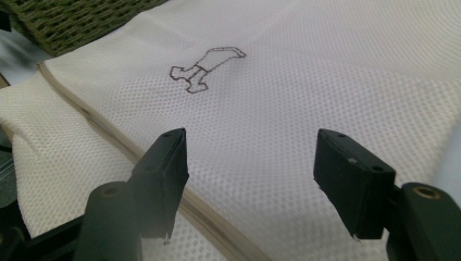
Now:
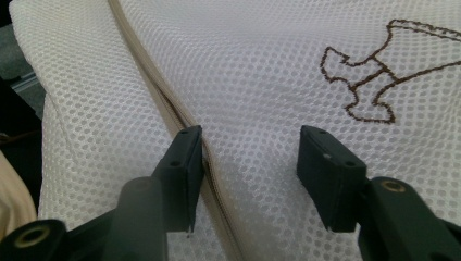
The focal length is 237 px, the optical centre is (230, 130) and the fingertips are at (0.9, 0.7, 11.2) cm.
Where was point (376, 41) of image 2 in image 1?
[197, 59]
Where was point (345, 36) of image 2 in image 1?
[182, 60]
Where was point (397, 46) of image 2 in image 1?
[207, 58]
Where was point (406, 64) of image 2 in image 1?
[210, 64]
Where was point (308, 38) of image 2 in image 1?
[162, 65]
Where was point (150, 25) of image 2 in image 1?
[75, 81]
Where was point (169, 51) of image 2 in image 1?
[88, 90]
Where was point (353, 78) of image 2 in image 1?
[187, 76]
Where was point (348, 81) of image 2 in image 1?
[185, 77]
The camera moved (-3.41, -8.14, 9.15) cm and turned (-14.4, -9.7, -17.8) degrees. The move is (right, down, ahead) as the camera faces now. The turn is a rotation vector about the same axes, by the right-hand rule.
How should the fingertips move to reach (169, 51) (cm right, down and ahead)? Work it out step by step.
Same point in image 1: (88, 90)
Lens distortion: small
Corrected for the turn = (88, 90) rotated by (14.4, 9.7, 17.8) degrees = (155, -6)
Parallax in y = -6 - 51 = -57 px
Pixels from centre = -6 - 130 = -136 px
Depth = (focal length * move down - pixels from centre * move ahead) / parallax = (237 * (-8.14) - (-136) * 9.15) / (-57) = (-1929.18 - (-1244.4)) / (-57) = -684.78 / (-57) = 12.0 cm
Right of the camera = (x - centre x) * depth / focal length = (169 - 230) * 12.0 / 237 = -3.1 cm
Down from the camera = (y - centre y) * depth / focal length = (51 - 130) * 12.0 / 237 = -4.0 cm
Offset = (right, down, depth) - fingertips = (-3.1, -4.0, 12.0) - (0.9, 0.7, 11.2) = (-4.0, -4.7, 0.8) cm
Between the fingers? no
